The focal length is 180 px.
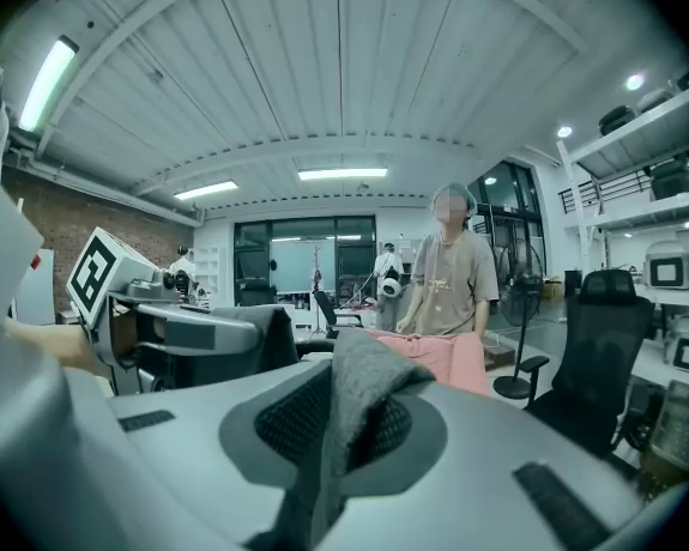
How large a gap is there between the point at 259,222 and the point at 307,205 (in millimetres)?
1373

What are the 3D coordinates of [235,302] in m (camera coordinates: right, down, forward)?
(-2.837, 0.716, 4.270)

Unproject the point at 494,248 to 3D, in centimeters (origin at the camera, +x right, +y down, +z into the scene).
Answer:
(379.1, -66.2, 382.8)

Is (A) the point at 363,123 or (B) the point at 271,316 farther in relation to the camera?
(A) the point at 363,123

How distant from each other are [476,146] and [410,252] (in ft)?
7.25

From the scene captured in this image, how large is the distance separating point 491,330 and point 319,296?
107.77 inches

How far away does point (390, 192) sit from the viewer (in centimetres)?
371.8

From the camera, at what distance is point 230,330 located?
131 millimetres

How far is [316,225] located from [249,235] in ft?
5.85

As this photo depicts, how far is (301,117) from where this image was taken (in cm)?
164.1

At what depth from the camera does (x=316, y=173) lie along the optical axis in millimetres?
2249

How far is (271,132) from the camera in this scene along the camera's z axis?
1.81 metres

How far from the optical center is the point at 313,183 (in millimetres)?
3282

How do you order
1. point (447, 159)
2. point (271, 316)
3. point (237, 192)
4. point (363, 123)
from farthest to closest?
point (237, 192)
point (447, 159)
point (363, 123)
point (271, 316)

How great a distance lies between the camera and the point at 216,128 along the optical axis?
4.991 feet

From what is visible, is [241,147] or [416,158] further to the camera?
[416,158]

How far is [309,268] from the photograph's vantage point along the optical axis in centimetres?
436.5
